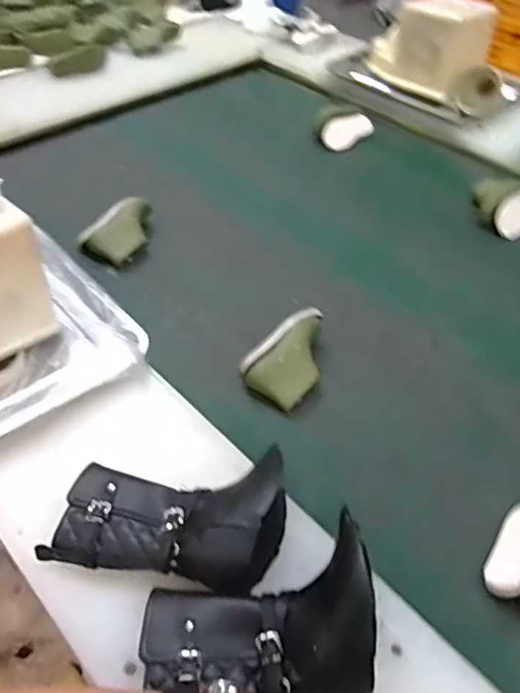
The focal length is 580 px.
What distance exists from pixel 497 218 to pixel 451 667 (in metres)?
0.75

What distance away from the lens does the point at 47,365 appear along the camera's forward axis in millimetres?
683

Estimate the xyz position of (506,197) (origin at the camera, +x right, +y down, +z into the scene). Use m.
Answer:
(0.429, -0.262, 1.052)

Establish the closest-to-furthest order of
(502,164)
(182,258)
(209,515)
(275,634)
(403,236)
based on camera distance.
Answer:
(275,634), (209,515), (182,258), (403,236), (502,164)

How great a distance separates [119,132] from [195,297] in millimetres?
532

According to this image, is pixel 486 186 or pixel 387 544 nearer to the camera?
pixel 387 544

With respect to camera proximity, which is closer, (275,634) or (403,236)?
(275,634)

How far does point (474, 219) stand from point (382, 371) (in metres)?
0.41

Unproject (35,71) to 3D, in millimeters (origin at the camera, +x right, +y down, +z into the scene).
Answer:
(-510, -623, 1285)

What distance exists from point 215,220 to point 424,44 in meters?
0.64

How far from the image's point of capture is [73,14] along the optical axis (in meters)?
1.44

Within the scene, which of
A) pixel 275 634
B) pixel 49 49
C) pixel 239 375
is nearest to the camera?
pixel 275 634

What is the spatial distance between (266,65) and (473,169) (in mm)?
598

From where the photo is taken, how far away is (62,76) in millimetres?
1294

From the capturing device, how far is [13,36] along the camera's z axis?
138.6 centimetres

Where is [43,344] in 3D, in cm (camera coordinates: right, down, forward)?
(-26.7, -0.3, 70.1)

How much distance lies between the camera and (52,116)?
3.959ft

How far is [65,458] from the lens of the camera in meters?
0.61

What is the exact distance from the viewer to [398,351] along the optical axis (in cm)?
83.8

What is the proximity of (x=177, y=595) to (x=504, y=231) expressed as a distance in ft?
2.70

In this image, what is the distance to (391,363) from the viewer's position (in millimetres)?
829

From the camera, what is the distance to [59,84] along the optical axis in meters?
1.27

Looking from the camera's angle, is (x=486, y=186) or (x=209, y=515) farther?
(x=486, y=186)
